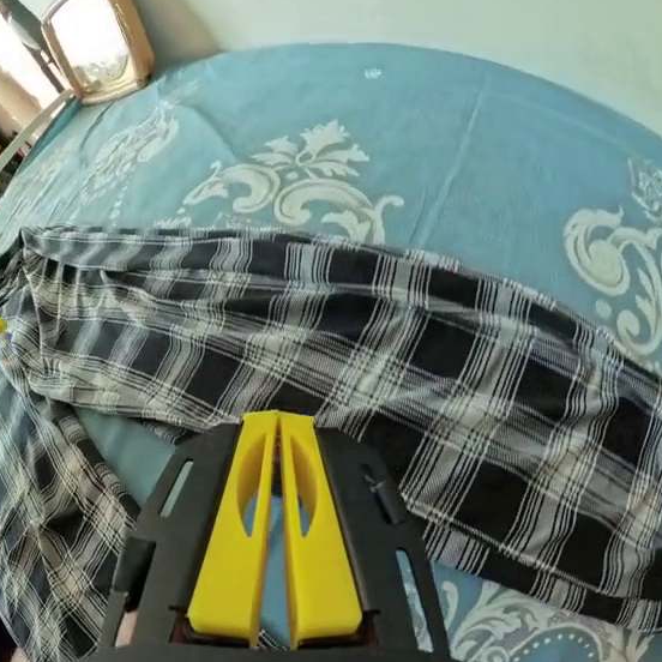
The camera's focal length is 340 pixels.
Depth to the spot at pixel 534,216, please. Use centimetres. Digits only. 28.5
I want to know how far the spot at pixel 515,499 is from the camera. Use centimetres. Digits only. 18.3
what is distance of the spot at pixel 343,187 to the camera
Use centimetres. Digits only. 33.8
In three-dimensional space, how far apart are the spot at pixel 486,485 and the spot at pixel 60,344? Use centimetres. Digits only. 46.8
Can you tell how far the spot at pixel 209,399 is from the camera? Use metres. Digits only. 0.258
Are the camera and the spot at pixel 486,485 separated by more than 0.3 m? No
